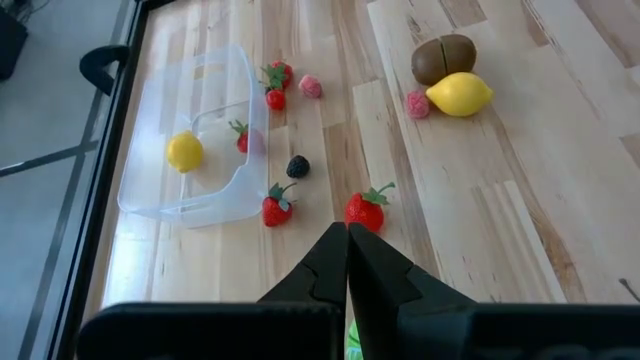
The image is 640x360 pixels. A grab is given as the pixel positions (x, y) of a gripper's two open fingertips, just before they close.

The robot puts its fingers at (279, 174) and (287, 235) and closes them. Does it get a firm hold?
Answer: Yes

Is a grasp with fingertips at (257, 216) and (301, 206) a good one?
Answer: Yes

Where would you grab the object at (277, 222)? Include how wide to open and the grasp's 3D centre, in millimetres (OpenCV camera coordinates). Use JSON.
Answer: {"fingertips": [[257, 208], [300, 201]], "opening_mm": 50, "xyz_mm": [-47, 24, 348]}

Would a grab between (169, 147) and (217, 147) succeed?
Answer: Yes

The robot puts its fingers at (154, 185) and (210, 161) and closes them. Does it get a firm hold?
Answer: No

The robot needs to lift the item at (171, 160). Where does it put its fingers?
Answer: [[162, 168], [217, 144]]

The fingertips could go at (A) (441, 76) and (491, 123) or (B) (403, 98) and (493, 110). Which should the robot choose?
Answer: B

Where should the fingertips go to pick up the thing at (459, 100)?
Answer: [[403, 100], [495, 103]]

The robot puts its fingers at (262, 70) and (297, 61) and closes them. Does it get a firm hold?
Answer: No

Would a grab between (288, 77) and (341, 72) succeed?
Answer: No

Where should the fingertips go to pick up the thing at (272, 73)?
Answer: [[254, 79], [303, 74]]

